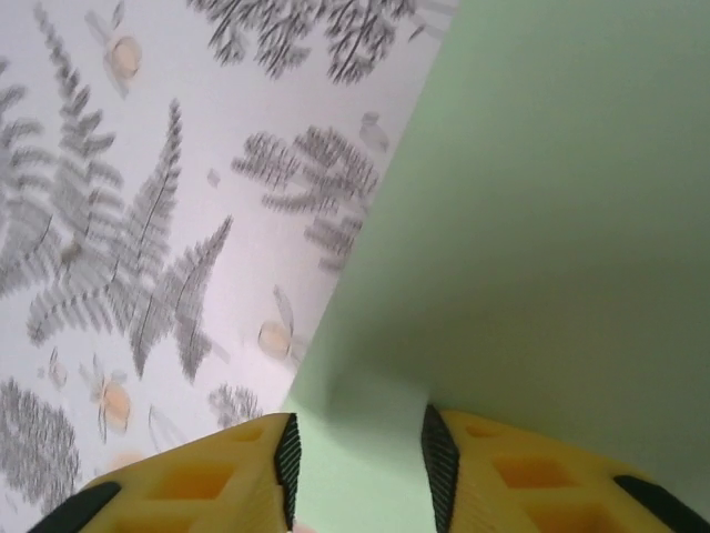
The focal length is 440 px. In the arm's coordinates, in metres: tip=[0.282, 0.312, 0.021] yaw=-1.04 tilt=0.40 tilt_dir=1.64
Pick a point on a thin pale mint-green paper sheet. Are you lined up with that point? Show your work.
Thin pale mint-green paper sheet: pixel (533, 222)
Going straight down, the gripper lands at: (375, 410)
Error right in the picture: about 0.030 m
Error up in the picture: about 0.046 m
Picture right, in the arm's axes = (cos(yaw), sin(yaw)) = (cos(-1.04), sin(-1.04)) = (0.506, -0.862)
Picture up, in the arm's axes = (-sin(yaw), cos(yaw)) = (0.862, 0.506)
Move = error right * picture right + error up * picture up = 0.030 * (0.506, -0.862) + 0.046 * (0.862, 0.506) = (0.055, -0.003) m
New position = tip + move = (0.282, 0.312) + (0.055, -0.003) = (0.337, 0.309) m
Length of the move = sqrt(0.055^2 + (-0.003)^2) = 0.055 m
Lined up (within 0.02 m)? 0.055 >= 0.02, so no
